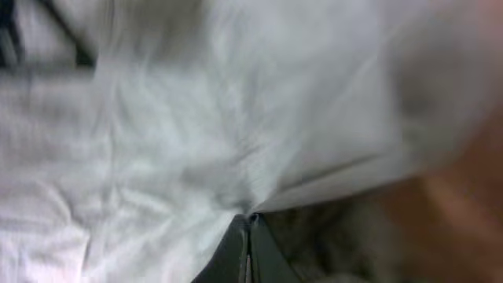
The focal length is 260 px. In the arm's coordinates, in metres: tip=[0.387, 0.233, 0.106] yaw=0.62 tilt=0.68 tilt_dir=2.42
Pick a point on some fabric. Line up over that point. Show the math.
Fabric: pixel (255, 105)
Going straight down, the gripper lands at: (275, 215)
Offset right in the image ≈ -0.015 m
Offset up in the image ≈ 0.094 m
Image right, in the arm's axes = (cos(yaw), sin(yaw)) = (cos(0.62), sin(0.62)) = (0.814, 0.581)
Image up, in the arm's axes = (-sin(yaw), cos(yaw)) = (-0.581, 0.814)
Move = offset right × image right + offset up × image up = -0.015 × (0.814, 0.581) + 0.094 × (-0.581, 0.814) = (-0.067, 0.068) m
Goal = tip + move = (0.387, 0.233) + (-0.067, 0.068) = (0.320, 0.301) m
Length of the move = √((-0.067)² + 0.068²) = 0.095 m
Lined up before the move (within 0.02 m)? 0.095 ≥ 0.02, so no
